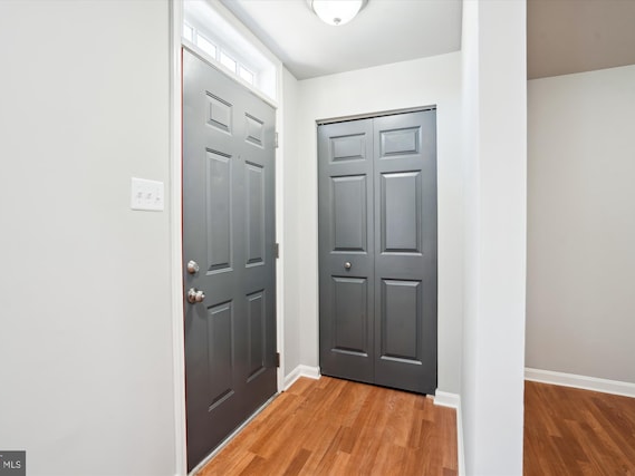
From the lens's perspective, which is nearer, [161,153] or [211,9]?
[161,153]

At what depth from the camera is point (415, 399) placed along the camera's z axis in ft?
7.39

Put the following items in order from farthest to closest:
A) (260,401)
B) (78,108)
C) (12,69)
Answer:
1. (260,401)
2. (78,108)
3. (12,69)

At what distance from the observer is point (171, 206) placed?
1369mm

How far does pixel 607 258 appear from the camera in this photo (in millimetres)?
2376

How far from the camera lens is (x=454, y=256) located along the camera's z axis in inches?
86.1

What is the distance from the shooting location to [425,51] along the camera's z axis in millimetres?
2183

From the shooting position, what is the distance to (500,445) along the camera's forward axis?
2.69 feet

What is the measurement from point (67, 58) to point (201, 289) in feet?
3.44

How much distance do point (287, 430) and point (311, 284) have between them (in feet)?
3.43

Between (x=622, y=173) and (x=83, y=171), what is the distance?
324cm

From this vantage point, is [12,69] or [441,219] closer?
[12,69]

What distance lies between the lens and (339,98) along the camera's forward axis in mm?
2475

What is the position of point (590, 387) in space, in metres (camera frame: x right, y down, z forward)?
(2.02, 1.11, 2.41)

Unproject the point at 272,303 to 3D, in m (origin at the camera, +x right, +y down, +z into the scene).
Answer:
(-0.32, 0.47, 2.23)

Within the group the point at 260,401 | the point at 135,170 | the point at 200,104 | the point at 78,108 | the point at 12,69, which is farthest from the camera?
the point at 260,401

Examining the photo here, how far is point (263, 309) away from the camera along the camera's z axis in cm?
213

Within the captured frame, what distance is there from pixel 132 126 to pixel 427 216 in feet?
6.14

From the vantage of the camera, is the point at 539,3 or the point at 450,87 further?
the point at 450,87

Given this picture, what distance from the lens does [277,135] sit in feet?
7.39

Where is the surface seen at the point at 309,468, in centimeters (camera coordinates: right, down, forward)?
(-4, 115, 156)

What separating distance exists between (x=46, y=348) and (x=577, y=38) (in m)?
3.07

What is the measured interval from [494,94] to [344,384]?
226 centimetres
